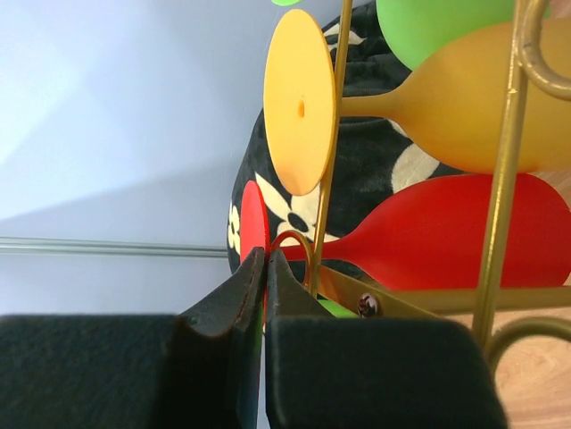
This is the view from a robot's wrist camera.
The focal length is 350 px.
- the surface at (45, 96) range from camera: 62.4 centimetres
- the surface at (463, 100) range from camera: 16.3 centimetres
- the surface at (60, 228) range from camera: 94.0 centimetres
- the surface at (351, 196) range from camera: 40.5 centimetres
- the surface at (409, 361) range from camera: 3.1 centimetres
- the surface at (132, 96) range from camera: 65.1 centimetres
